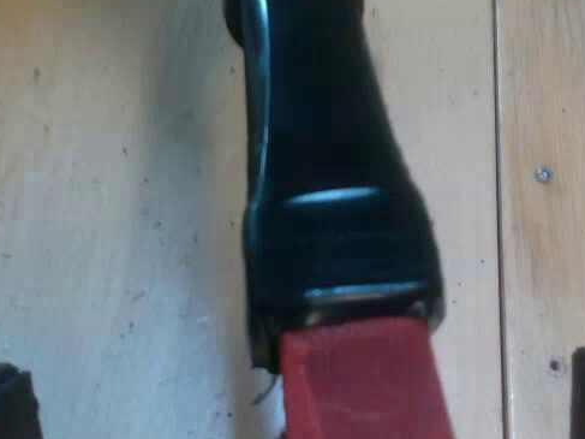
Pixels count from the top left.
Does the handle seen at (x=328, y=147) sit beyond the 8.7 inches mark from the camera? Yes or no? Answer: no
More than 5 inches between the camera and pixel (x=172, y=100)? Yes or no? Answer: yes
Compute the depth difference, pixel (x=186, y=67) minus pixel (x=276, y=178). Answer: 7.0 inches
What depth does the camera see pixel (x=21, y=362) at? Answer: 9.2 inches
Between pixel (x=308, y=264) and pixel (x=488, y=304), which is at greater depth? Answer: pixel (x=488, y=304)
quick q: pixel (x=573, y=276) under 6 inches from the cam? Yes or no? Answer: no
